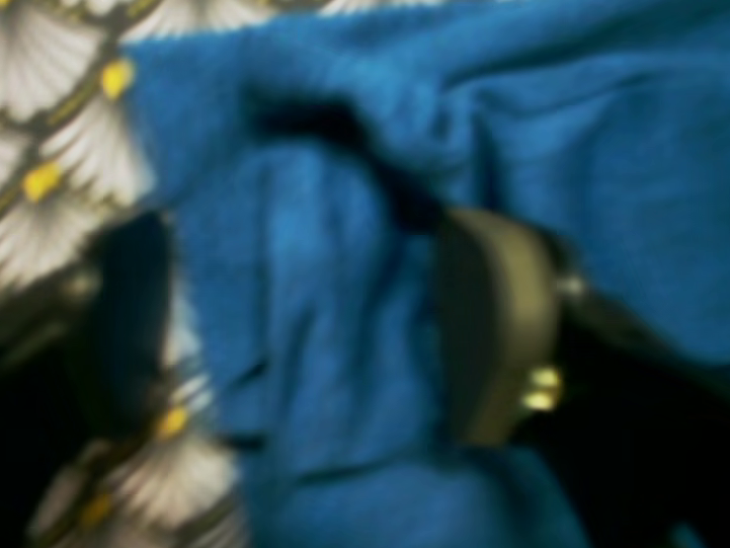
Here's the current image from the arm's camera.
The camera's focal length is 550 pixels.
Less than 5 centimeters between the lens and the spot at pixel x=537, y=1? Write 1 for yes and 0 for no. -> 0
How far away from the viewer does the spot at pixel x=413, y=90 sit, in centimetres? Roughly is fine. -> around 10 centimeters
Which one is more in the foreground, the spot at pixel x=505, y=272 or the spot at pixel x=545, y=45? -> the spot at pixel x=505, y=272
